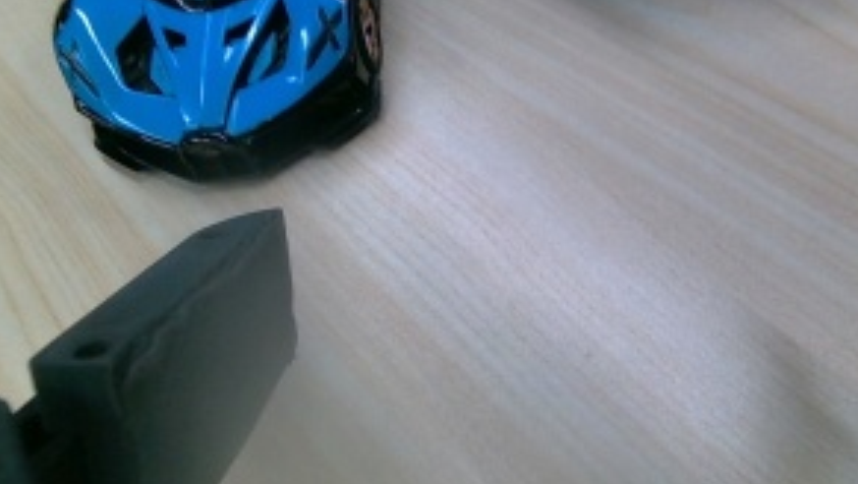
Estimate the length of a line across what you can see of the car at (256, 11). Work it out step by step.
Actual size ~ 6.9 cm
Edges: (57, 11), (378, 11)
Size in the image = 378 - 57 = 321 px
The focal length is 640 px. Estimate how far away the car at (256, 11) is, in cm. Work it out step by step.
Distance = focal length * actual size / size in the image = 640 * 6.9 / 321 = 13.8 cm
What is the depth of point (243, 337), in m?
0.077
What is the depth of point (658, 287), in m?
0.125
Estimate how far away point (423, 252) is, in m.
0.133
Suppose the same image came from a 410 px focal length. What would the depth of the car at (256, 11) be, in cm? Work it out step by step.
Distance = focal length * actual size / size in the image = 410 * 6.9 / 321 = 8.8 cm
